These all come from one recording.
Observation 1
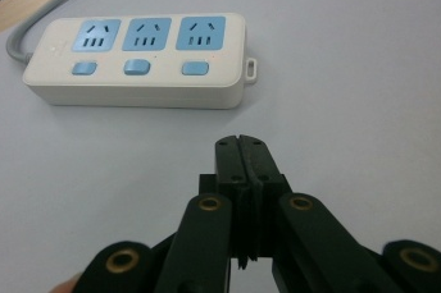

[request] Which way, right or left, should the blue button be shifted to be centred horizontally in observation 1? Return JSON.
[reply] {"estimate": "right"}
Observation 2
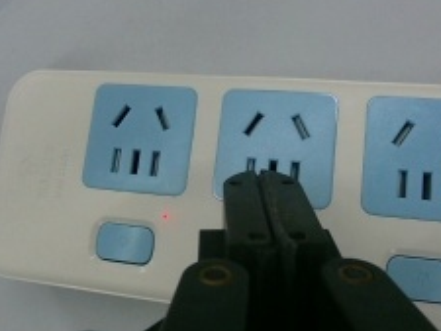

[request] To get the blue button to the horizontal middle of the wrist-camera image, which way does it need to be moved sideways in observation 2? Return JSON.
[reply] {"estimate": "right"}
